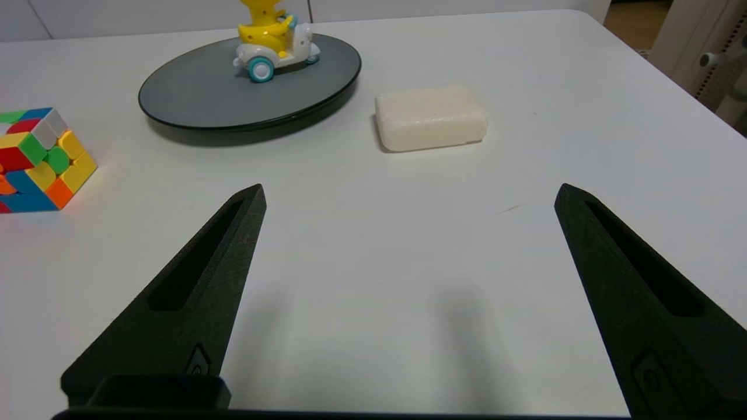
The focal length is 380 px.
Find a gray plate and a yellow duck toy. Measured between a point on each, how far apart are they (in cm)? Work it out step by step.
Gray plate: at (201, 95), depth ≈ 41.2 cm
Yellow duck toy: at (265, 31), depth ≈ 40.4 cm
Offset across the image ≈ 9.8 cm
Depth offset = 41.2 − 40.4 = 0.8 cm
Distance = √(offset across the image² + depth offset²) = √(9.8² + 0.8²) = 9.8 cm
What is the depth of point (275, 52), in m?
0.416
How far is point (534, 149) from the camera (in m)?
0.331
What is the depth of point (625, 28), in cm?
243.9
